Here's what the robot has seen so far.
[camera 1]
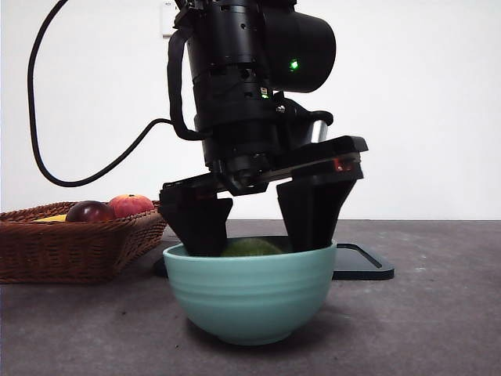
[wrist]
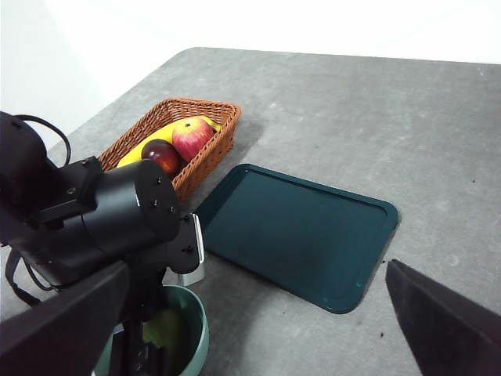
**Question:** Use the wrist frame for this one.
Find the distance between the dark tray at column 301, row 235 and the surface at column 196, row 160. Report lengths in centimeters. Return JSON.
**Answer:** {"result_cm": 19.5}

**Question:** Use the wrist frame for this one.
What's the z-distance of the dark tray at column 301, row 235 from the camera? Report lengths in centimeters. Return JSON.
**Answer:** {"result_cm": 46.3}

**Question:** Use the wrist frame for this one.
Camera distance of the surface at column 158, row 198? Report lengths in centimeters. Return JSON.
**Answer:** {"result_cm": 26.0}

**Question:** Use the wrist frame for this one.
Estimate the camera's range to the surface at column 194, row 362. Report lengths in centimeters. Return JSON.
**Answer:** {"result_cm": 29.0}

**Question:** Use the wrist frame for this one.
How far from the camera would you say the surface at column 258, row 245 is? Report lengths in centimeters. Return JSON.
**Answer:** {"result_cm": 46.8}

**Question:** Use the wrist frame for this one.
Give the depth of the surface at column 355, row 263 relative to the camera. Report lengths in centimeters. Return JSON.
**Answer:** {"result_cm": 41.6}

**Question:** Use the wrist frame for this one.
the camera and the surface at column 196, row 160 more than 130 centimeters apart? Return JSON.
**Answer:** {"result": false}

